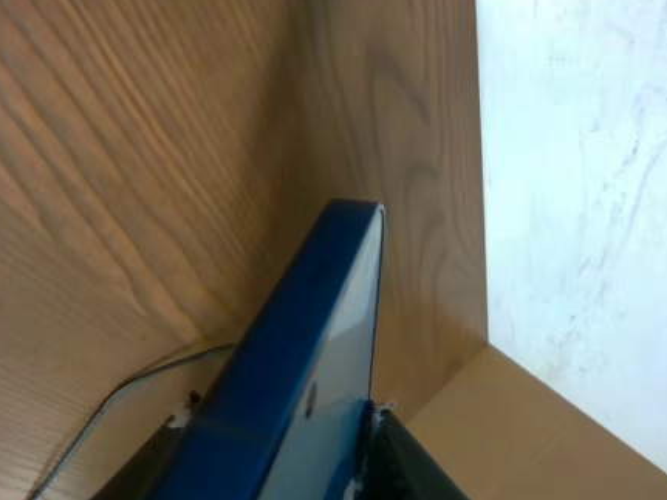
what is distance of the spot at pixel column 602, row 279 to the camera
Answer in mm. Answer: Approx. 550mm
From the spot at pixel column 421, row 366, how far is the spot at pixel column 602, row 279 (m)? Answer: Approx. 0.310m
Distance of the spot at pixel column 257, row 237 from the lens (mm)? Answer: Approx. 386mm
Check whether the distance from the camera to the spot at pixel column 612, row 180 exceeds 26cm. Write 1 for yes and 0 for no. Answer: 1
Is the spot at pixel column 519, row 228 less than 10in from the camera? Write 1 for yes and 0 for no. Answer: 0
